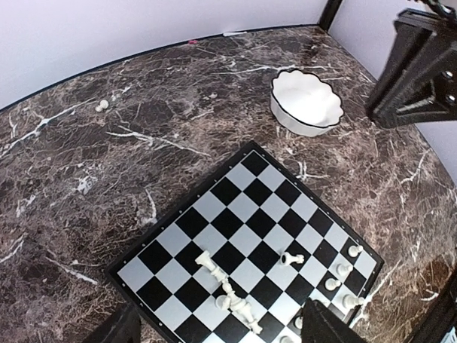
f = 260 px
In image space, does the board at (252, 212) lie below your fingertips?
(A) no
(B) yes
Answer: A
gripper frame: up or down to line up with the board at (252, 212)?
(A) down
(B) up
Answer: A
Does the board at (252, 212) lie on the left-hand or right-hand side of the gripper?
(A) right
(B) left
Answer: A
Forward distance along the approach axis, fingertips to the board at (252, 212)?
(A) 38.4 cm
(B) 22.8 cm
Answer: B
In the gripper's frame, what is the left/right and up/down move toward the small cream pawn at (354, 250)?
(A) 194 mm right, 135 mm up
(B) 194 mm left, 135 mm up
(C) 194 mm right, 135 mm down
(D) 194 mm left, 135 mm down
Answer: C
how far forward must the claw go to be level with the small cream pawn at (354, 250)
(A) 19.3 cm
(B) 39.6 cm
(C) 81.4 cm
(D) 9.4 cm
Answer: A
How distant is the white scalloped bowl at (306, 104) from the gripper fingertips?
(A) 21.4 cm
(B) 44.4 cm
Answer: B
